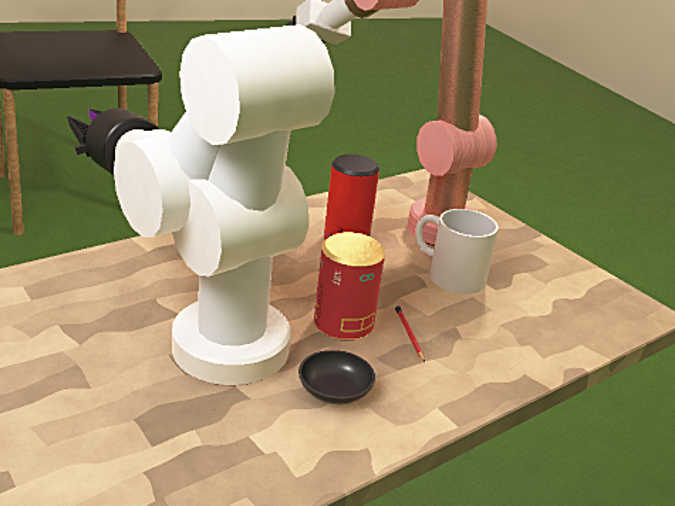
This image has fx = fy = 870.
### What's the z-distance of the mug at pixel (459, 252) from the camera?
approximately 1.124 m

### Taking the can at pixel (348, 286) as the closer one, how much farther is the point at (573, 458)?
approximately 0.921 m

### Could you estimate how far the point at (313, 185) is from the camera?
approximately 2.965 m

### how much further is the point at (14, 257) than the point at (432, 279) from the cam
approximately 1.206 m

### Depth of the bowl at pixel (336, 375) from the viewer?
approximately 0.969 m

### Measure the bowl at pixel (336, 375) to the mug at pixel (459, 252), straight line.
approximately 0.262 m

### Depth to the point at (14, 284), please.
approximately 1.064 m

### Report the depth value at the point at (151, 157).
approximately 0.849 m

